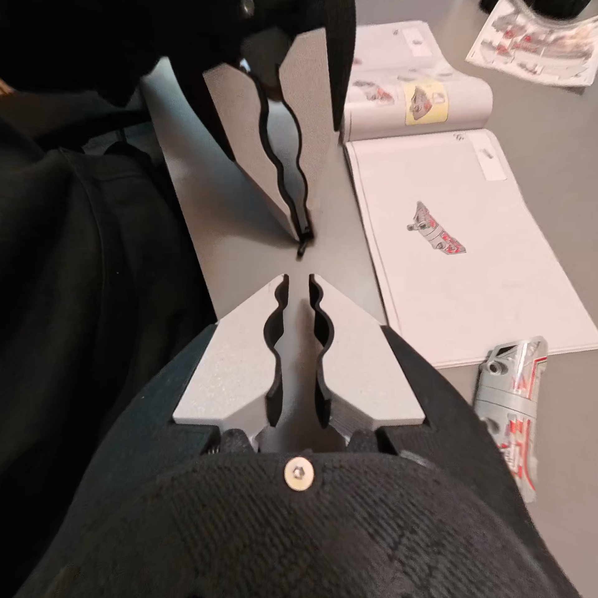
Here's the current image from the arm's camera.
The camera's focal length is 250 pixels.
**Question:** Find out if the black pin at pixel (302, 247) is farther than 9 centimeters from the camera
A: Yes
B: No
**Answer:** A

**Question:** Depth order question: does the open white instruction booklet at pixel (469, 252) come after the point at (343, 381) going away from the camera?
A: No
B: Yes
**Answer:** B

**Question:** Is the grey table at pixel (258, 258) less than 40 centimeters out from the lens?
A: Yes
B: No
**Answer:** A

